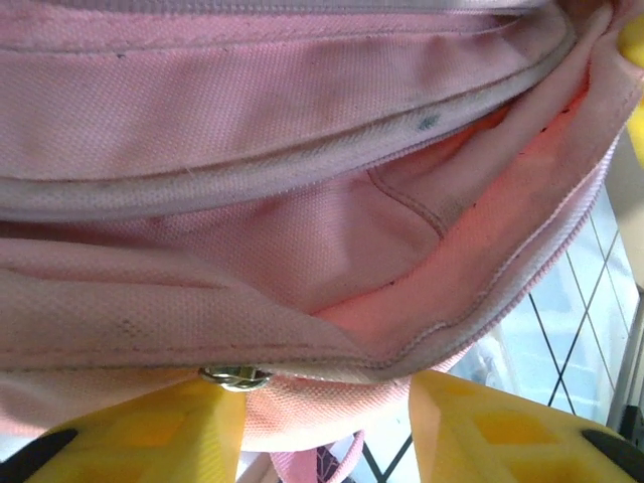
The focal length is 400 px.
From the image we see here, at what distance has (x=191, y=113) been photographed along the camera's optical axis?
0.08m

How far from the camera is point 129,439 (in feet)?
0.21

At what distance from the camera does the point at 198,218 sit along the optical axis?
0.289 ft

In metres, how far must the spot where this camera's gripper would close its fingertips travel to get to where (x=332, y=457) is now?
0.09

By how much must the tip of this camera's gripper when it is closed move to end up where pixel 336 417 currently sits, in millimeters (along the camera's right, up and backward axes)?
(3, -8, -4)

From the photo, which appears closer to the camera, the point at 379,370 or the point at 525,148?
the point at 379,370

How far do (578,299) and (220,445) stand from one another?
411 mm

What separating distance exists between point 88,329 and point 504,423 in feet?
0.25

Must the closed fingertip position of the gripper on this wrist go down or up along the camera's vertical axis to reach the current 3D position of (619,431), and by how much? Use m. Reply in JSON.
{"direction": "down", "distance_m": 0.157}

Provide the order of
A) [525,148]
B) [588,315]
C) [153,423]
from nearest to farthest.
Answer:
[153,423] → [525,148] → [588,315]

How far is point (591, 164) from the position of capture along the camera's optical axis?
3.78 inches

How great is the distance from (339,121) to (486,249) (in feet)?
0.15

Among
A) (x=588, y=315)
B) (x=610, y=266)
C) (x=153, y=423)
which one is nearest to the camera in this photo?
(x=153, y=423)

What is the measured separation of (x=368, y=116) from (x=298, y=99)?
0.055ft

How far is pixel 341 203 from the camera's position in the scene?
10.6 cm

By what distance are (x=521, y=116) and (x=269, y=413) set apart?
107 mm

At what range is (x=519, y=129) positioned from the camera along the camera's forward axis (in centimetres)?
11.3

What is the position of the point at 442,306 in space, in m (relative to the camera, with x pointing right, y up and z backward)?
(0.028, -0.014, -0.091)

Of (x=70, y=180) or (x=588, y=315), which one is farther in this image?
(x=588, y=315)

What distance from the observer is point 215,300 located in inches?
2.97

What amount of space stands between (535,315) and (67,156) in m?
0.34

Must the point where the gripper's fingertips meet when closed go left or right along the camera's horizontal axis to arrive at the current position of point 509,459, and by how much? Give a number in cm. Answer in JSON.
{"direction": "right", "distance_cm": 2.7}

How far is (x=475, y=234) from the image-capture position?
0.10m

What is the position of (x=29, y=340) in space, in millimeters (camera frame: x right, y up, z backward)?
(-46, -15, -63)

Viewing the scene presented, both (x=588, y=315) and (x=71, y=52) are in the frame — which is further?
(x=588, y=315)

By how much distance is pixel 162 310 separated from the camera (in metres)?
0.07

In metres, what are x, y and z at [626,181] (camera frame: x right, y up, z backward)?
(0.401, 0.081, -0.516)
